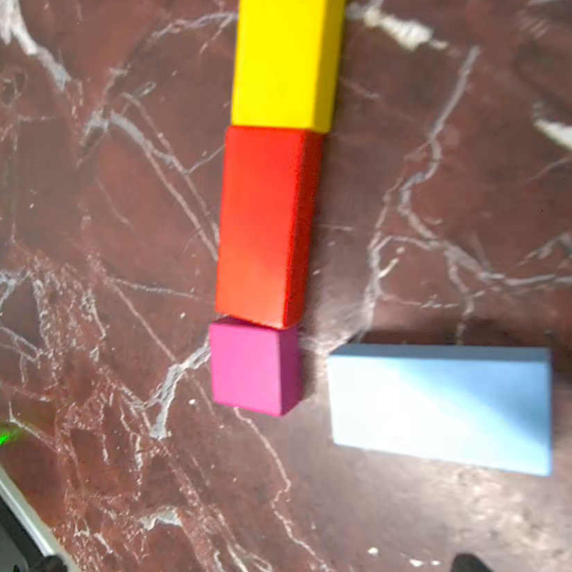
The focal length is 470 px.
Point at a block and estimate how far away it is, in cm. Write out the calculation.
Position in the image: (440, 407)
Edges: (330, 405), (552, 412)
Size in the image = √((552 - 330)² + (412 - 405)²) = 222 px
Real size ≈ 6.0 cm
Depth = focal length × real size / size in the image = 470 × 6.0 / 222 = 12.7 cm
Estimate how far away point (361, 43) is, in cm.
14.1
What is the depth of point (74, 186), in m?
0.23
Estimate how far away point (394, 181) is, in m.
0.14
